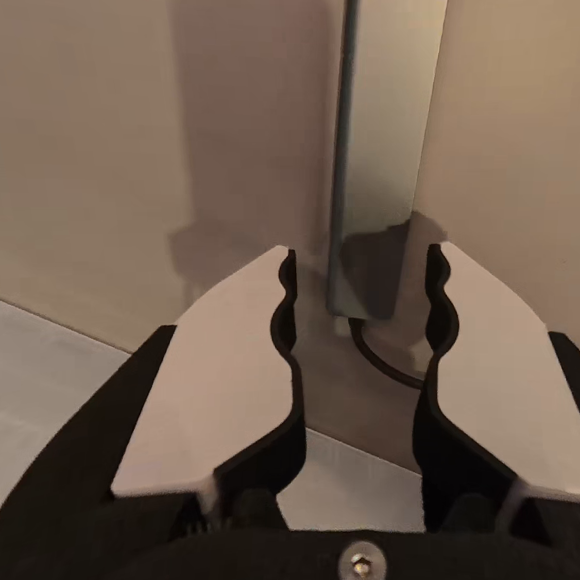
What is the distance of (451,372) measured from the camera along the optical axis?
0.077m

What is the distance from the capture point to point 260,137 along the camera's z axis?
0.146 m

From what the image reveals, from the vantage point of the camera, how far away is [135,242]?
0.179 m

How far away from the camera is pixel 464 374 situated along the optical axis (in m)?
0.076

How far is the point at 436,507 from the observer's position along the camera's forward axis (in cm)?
20.0

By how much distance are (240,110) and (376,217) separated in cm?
5.9

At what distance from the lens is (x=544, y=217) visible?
0.136 meters

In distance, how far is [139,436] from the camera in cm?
7.5

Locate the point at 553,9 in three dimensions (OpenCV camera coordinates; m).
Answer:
(0.077, -0.082, 0.106)

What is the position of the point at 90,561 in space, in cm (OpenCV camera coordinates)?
(-2.4, 3.4, 6.0)

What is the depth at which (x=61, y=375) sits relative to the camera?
18.9cm

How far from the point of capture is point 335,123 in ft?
0.450

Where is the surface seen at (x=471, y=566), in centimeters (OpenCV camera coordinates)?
(2.2, 3.3, 4.7)
